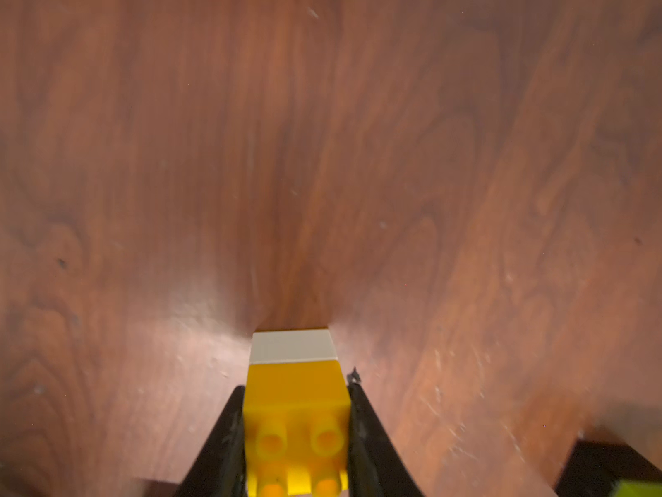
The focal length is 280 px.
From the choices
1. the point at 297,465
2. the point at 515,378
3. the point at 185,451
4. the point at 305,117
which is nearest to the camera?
the point at 297,465

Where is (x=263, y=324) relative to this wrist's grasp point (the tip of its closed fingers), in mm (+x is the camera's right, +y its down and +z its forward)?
(-20, -21, 16)

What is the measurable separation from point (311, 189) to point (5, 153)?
0.102 meters

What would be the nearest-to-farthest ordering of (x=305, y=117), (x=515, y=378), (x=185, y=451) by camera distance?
(x=305, y=117) → (x=185, y=451) → (x=515, y=378)

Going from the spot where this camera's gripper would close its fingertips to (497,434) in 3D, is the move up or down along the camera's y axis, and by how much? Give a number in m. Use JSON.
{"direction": "down", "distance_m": 0.036}

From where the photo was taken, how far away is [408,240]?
0.377ft

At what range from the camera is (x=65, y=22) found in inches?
3.04

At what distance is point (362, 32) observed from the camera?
9.4cm

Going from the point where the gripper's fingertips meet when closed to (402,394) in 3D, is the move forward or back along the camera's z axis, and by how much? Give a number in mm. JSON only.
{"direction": "forward", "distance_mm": 37}

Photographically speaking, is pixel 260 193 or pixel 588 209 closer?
pixel 260 193

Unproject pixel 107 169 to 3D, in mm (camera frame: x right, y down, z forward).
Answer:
(-77, -25, 88)

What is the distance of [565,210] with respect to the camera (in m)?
0.124

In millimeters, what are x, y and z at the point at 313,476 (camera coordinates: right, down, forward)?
(-5, 56, 74)

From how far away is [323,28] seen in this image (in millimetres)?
92

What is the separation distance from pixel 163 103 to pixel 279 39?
43 millimetres

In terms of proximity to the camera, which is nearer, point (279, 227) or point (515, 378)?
point (279, 227)

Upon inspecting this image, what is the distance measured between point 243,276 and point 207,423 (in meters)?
0.065

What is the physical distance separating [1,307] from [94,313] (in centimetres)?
3.2

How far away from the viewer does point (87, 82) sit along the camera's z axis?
82 millimetres

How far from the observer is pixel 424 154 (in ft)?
0.354

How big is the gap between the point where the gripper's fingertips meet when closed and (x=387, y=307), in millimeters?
48

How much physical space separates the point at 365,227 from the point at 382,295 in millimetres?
28

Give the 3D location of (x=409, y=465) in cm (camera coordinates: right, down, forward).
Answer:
(3.8, 10.0, 14.3)

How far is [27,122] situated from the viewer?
0.265 ft

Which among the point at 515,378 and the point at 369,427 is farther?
the point at 515,378

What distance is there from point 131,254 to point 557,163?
16.7 cm

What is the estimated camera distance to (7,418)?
101 mm
